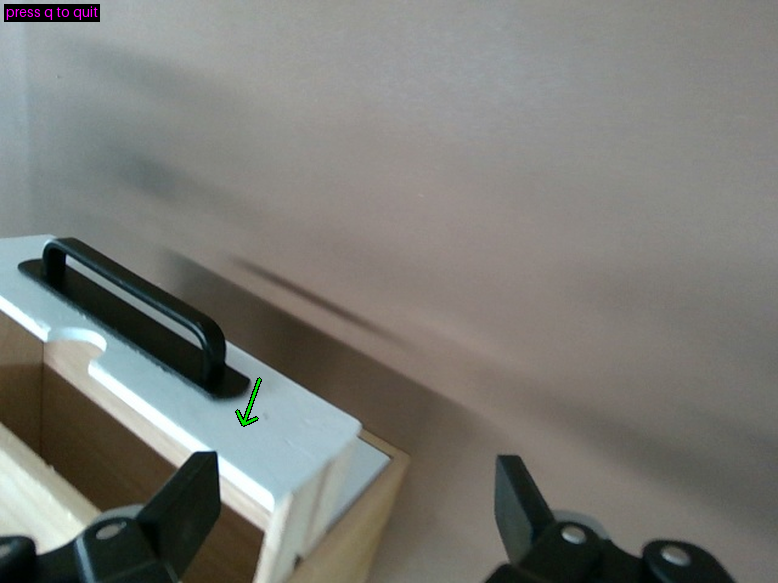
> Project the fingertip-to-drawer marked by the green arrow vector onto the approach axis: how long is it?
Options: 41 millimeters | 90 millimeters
90 millimeters
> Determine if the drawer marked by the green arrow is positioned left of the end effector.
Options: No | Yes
Yes
